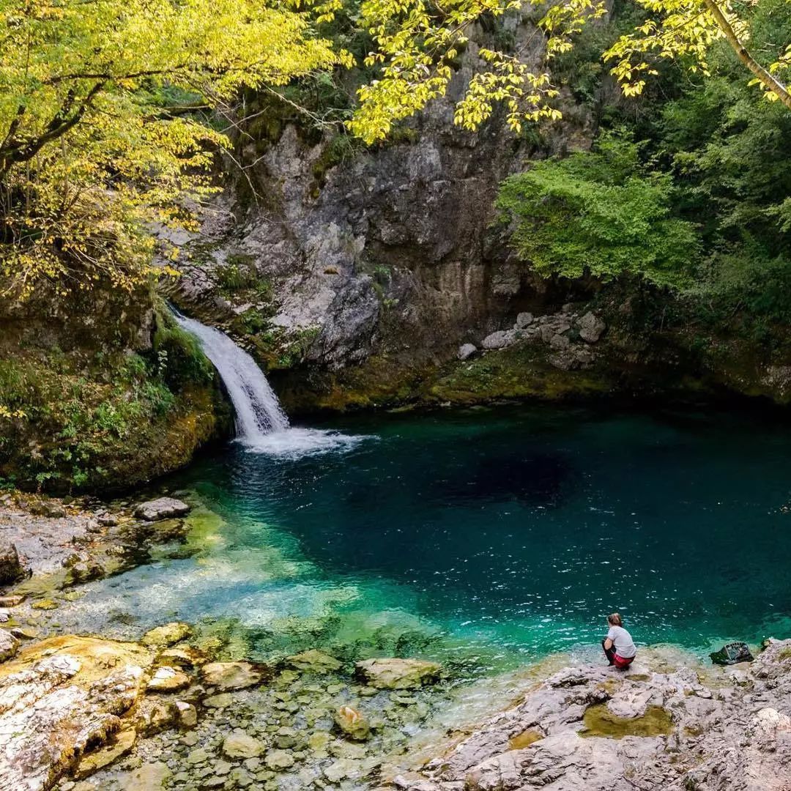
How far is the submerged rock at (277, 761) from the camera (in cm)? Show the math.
Endpoints: (264, 761), (294, 761)
Physical span ≈ 33.3 cm
Apparent span = 294 - 264 = 30 px
Focal length ≈ 590 px
Distance = focal length · physical span / apparent span = 590 · 33.3 / 30 = 654.9 cm
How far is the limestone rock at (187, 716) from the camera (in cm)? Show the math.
Endpoints: (185, 701), (185, 728)
Physical span ≈ 32.1 cm
Apparent span = 728 - 701 = 27 px
Distance = focal length · physical span / apparent span = 590 · 32.1 / 27 = 701.4 cm
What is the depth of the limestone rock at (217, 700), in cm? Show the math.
Endpoints: (203, 705), (232, 698)
Physical span ≈ 38.1 cm
Apparent span = √((232 - 203)² + (705 - 698)²) = 30 px
Distance = focal length · physical span / apparent span = 590 · 38.1 / 30 = 749.3 cm
